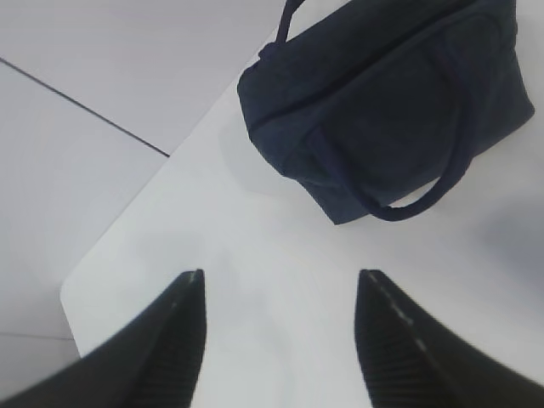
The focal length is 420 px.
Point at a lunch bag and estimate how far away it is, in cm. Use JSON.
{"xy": [382, 94], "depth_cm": 32.7}
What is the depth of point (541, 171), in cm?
38.8
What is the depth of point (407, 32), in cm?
32.8
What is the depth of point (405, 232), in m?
0.434
